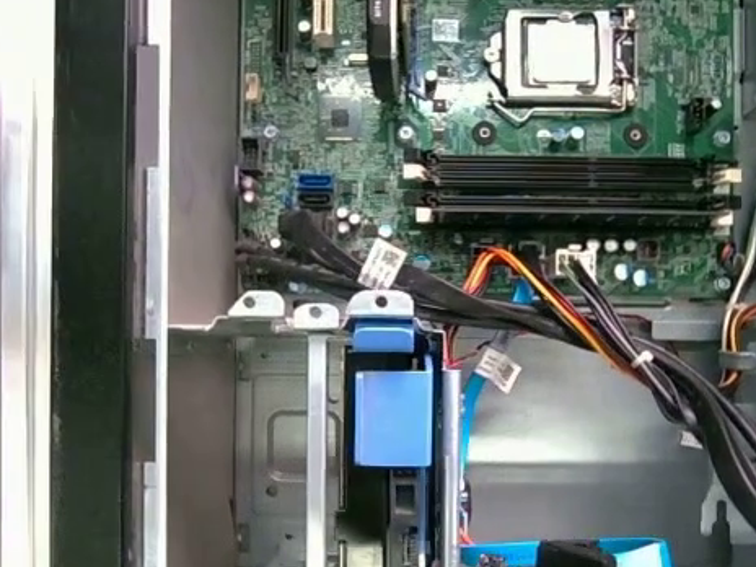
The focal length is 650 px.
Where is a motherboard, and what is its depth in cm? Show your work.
Pixel: (452, 101)
Edges: (241, 124), (735, 124)
Size in pixels = 735 - 241 = 494 px
Actual size ≈ 24.5 cm
Distance from the camera = focal length * actual size / size in pixels = 650 * 24.5 / 494 = 32.2 cm
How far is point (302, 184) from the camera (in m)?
0.309
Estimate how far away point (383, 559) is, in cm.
18.2
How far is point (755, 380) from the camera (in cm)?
29.3
